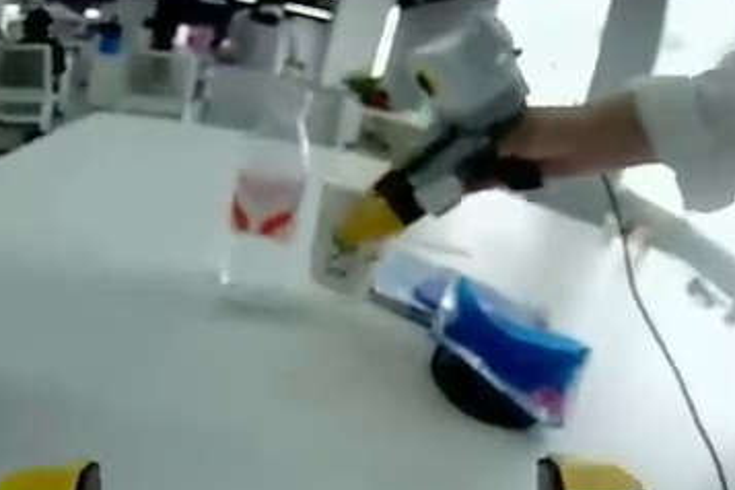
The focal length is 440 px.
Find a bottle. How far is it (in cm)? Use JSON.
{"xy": [266, 241], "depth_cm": 33.3}
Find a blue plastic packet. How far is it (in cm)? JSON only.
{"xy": [532, 361], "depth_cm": 30.5}
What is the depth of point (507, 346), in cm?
31.2
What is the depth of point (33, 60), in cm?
198.4
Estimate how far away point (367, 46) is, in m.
5.05
